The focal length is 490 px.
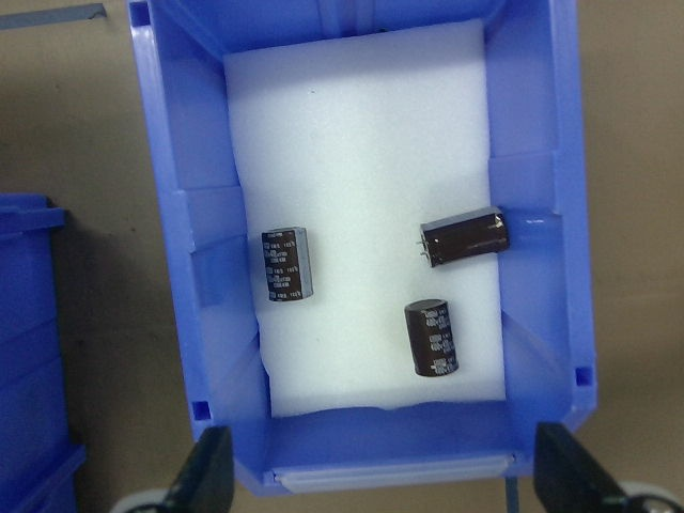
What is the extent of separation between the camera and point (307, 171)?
297 millimetres

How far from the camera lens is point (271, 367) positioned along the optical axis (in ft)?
1.025

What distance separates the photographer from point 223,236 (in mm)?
261

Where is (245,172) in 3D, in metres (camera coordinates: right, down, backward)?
(-0.061, -0.050, -0.298)

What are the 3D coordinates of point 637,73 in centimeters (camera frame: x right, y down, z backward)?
(17.0, -10.6, -28.7)

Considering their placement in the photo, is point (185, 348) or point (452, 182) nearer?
point (185, 348)

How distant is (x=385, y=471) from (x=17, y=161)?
29.5cm

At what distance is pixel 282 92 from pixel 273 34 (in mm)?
32

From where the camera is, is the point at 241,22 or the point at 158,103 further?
the point at 241,22

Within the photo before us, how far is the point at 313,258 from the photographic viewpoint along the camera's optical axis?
0.303m

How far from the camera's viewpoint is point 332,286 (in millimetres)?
305

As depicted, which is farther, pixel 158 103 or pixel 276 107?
pixel 276 107

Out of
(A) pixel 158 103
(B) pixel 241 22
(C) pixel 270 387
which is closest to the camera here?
(A) pixel 158 103

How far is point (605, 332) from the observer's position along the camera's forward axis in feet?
1.012

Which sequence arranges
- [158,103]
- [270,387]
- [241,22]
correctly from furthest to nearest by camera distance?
[270,387], [241,22], [158,103]

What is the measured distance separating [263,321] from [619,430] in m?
0.237

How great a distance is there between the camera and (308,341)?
31.0cm

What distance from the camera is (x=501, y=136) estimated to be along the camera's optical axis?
0.267 m

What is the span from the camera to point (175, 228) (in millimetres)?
217

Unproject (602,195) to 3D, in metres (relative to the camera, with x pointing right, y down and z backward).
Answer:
(0.154, -0.037, -0.297)

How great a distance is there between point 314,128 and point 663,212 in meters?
0.215

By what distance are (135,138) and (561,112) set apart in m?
0.246

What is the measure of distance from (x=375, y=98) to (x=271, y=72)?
2.46 inches
